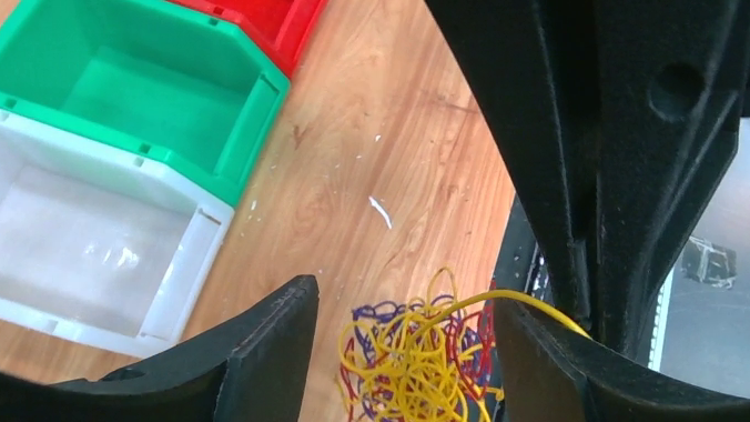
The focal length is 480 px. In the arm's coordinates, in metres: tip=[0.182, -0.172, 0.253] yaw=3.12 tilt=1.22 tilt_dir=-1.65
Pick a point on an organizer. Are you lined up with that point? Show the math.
Organizer: pixel (119, 67)
Going straight down, the gripper lands at: (359, 359)
Error right in the picture: about -0.220 m
Error up in the picture: about 0.235 m
Picture right, in the arm's axes = (cos(yaw), sin(yaw)) = (cos(3.12), sin(3.12)) = (-1.000, 0.022)
Picture up, in the arm's axes = (-sin(yaw), cos(yaw)) = (-0.022, -1.000)
Move = error right * picture right + error up * picture up = -0.220 * (-1.000, 0.022) + 0.235 * (-0.022, -1.000) = (0.215, -0.240) m
New position = tip + move = (0.182, -0.172) + (0.215, -0.240) = (0.397, -0.412) m
Distance to move = sqrt(0.215^2 + (-0.240)^2) = 0.322 m
Lined up (within 0.02 m)? 0.322 >= 0.02, so no
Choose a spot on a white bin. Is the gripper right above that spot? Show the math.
White bin: pixel (75, 233)
Going straight down, the gripper lands at: (359, 359)
Error right in the picture: about -0.223 m
Error up in the picture: about 0.085 m
Picture right, in the arm's axes = (cos(yaw), sin(yaw)) = (cos(3.12), sin(3.12)) = (-1.000, 0.022)
Picture up, in the arm's axes = (-sin(yaw), cos(yaw)) = (-0.022, -1.000)
Move = error right * picture right + error up * picture up = -0.223 * (-1.000, 0.022) + 0.085 * (-0.022, -1.000) = (0.221, -0.090) m
New position = tip + move = (0.182, -0.172) + (0.221, -0.090) = (0.403, -0.262) m
Distance to move = sqrt(0.221^2 + (-0.090)^2) = 0.239 m
Lined up (within 0.02 m)? 0.239 >= 0.02, so no
